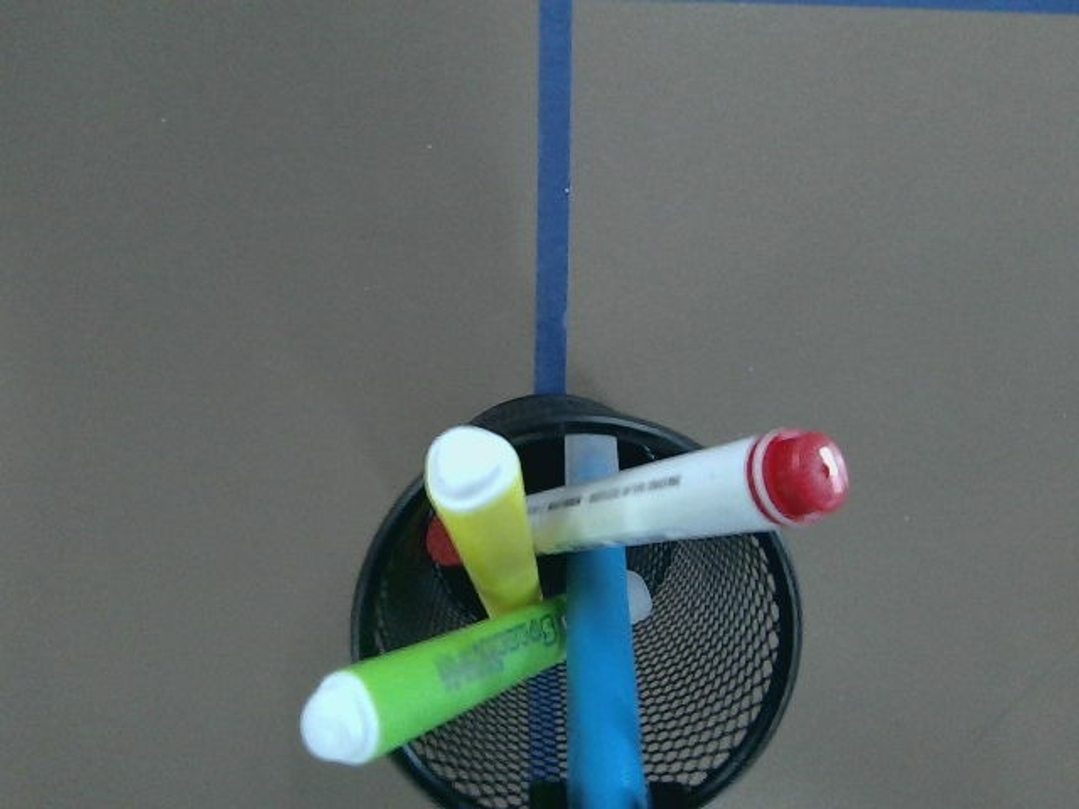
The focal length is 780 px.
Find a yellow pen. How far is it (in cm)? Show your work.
Location: (481, 514)
Edges: (442, 528), (527, 514)
Apparent size = sqrt((527 - 442)**2 + (528 - 514)**2) = 86 px
Real size ~ 1.5 cm
Distance = focal length * real size / apparent size = 780 * 1.5 / 86 = 13.6 cm
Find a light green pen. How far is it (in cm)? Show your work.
Location: (442, 675)
Edges: (421, 644), (457, 714)
Apparent size = sqrt((457 - 421)**2 + (714 - 644)**2) = 79 px
Real size ~ 1.4 cm
Distance = focal length * real size / apparent size = 780 * 1.4 / 79 = 13.8 cm
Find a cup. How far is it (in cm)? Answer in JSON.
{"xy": [761, 675], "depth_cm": 17.5}
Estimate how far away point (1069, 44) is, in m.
0.243
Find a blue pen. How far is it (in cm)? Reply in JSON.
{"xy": [597, 693], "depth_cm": 15.5}
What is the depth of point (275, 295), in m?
0.237
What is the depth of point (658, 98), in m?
0.238
